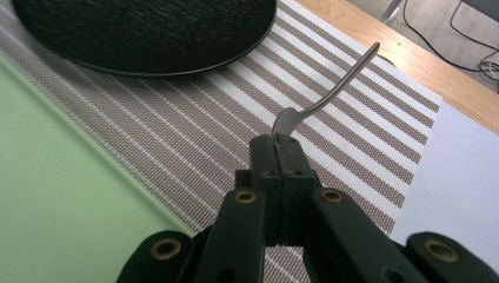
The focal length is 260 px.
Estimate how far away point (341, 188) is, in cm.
18.0
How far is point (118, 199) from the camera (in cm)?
14.5
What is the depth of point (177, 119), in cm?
18.0
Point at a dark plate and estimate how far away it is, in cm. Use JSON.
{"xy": [132, 38], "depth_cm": 19.5}
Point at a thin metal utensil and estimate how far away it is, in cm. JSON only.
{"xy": [290, 118], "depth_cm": 18.3}
